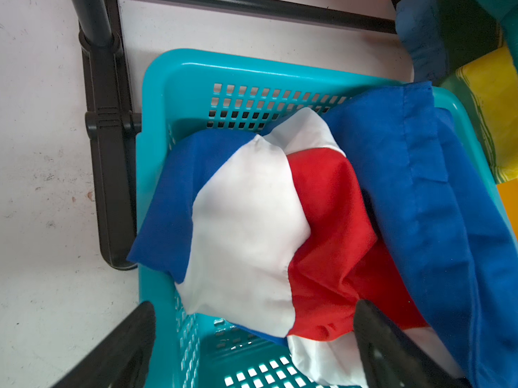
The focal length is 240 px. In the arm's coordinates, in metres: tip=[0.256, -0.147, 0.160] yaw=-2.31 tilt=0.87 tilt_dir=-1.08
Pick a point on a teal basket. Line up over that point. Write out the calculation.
Teal basket: at (202, 89)
Spot straight below the gripper: (222, 301)
Error right in the picture ≈ -0.021 m
Error up in the picture ≈ 0.143 m
Picture right, in the arm's axes = (cos(yaw), sin(yaw)) = (cos(-2.31), sin(-2.31)) = (-0.674, -0.739)
Picture up, in the arm's axes = (-sin(yaw), cos(yaw)) = (0.739, -0.674)
Move = error right × picture right + error up × picture up = -0.021 × (-0.674, -0.739) + 0.143 × (0.739, -0.674) = (0.120, -0.081) m
Target = tip + move = (0.256, -0.147) + (0.120, -0.081) = (0.376, -0.228) m
Distance to move = √(0.120² + (-0.081)²) = 0.145 m
Lined up already (within 0.02 m)? 0.145 ≥ 0.02, so no
